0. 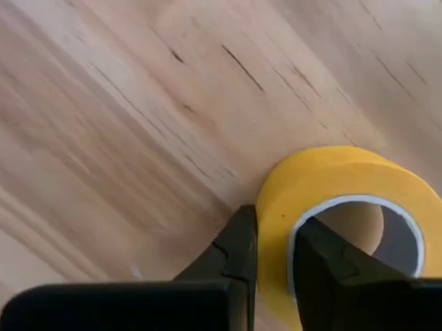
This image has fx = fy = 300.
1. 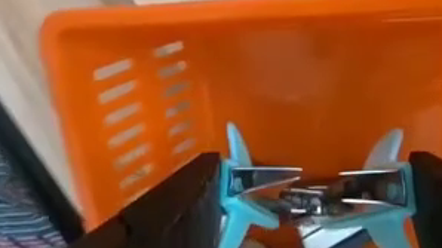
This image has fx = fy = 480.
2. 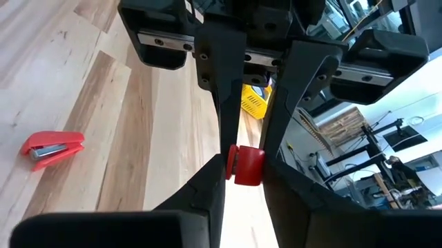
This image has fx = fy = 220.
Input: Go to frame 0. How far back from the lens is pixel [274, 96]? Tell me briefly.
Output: Along the camera's viewing axis, pixel [274, 96] is 97 mm out.
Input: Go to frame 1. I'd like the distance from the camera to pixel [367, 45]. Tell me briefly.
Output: From the lens, pixel [367, 45] is about 147 mm away.
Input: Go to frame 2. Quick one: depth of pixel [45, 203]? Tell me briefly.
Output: Along the camera's viewing axis, pixel [45, 203] is 162 mm out.
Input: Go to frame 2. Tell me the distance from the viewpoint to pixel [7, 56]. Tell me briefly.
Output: The camera sees pixel [7, 56] at a depth of 195 mm.
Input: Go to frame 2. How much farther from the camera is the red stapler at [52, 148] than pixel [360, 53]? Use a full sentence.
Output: How much farther the red stapler at [52, 148] is than pixel [360, 53] from the camera: 36 mm.
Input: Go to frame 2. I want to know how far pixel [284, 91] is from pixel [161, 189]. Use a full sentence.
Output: A straight line from pixel [284, 91] to pixel [161, 189] would be 181 mm long.
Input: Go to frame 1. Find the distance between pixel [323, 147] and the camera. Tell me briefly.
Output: The z-distance from the camera to pixel [323, 147] is 167 mm.
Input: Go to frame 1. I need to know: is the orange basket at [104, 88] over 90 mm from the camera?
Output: yes
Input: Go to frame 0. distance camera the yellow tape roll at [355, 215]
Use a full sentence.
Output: The distance between the lens and the yellow tape roll at [355, 215] is 106 mm.
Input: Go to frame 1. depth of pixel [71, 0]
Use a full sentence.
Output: The distance between the camera and pixel [71, 0] comes out to 194 mm.
